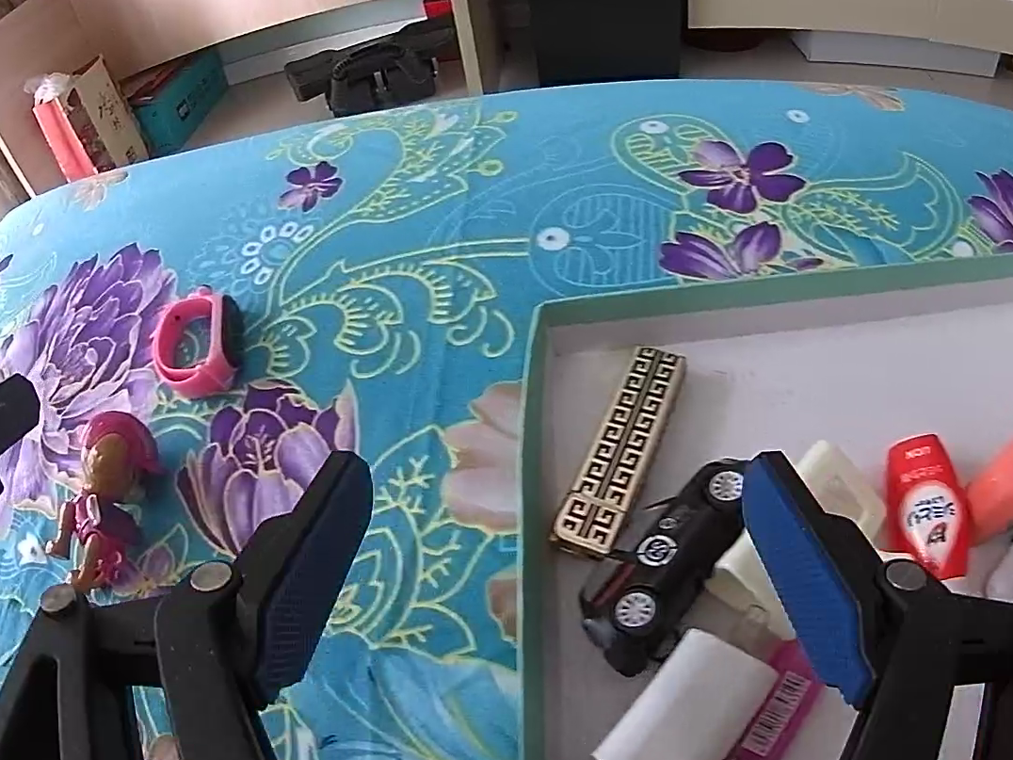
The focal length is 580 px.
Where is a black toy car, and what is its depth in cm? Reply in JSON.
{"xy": [665, 564], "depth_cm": 14.3}
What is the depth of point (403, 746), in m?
0.137
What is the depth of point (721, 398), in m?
0.210
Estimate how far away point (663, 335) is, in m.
0.224
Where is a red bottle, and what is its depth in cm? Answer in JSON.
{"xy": [928, 508], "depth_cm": 14.8}
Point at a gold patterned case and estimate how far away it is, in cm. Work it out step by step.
Location: (622, 451)
Edge pixels: (595, 439), (648, 465)
Span in the image = sqrt((648 - 595)**2 + (465 - 439)**2) = 59 px
True span ~ 2.0 cm
Distance from the camera = focal length * true span / span in the image = 580 * 2.0 / 59 = 19.7 cm
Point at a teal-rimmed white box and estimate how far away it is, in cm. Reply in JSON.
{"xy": [820, 282], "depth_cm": 21.0}
